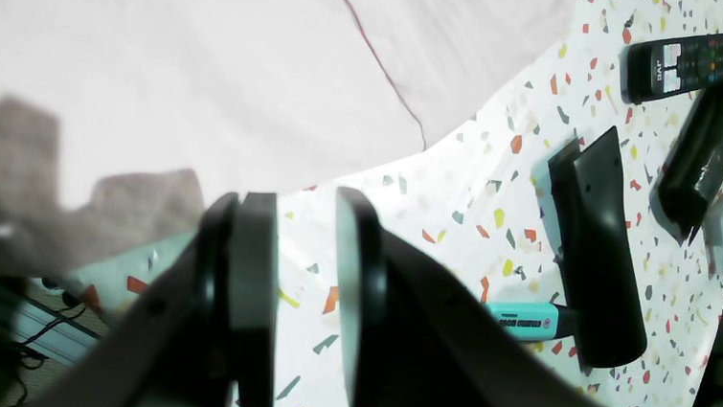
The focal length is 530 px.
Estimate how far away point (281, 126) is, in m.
0.245
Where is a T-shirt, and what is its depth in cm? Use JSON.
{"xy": [119, 38], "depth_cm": 20.0}
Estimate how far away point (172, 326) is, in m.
0.077
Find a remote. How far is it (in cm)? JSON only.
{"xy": [678, 63], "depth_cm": 41.7}
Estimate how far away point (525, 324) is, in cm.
34.8
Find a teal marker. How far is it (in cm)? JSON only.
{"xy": [526, 318], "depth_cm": 34.9}
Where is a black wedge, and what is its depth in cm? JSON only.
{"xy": [597, 250], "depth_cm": 37.7}
